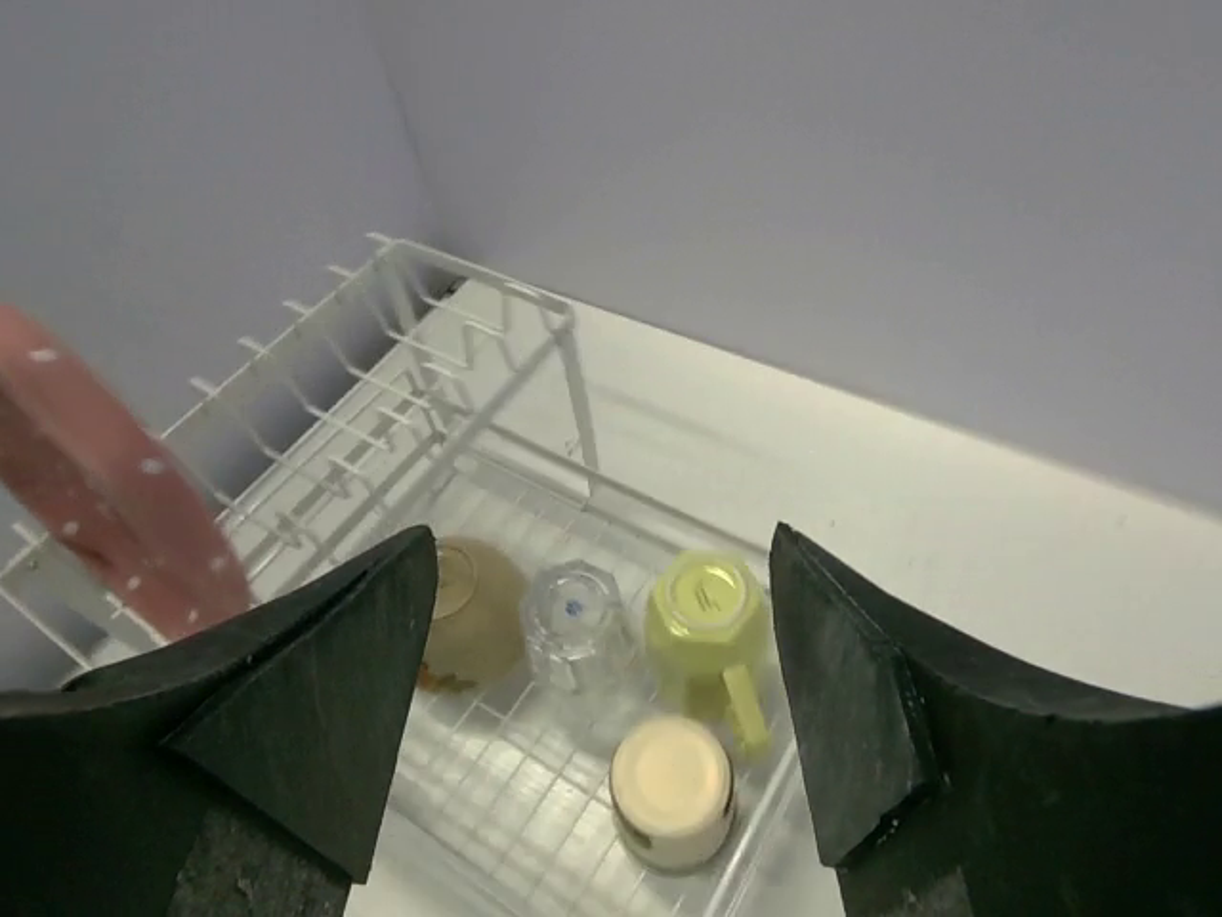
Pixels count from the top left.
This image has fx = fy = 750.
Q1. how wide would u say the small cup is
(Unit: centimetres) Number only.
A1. 6.5

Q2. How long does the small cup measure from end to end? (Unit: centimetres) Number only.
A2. 9.3

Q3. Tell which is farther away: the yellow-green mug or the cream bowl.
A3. cream bowl

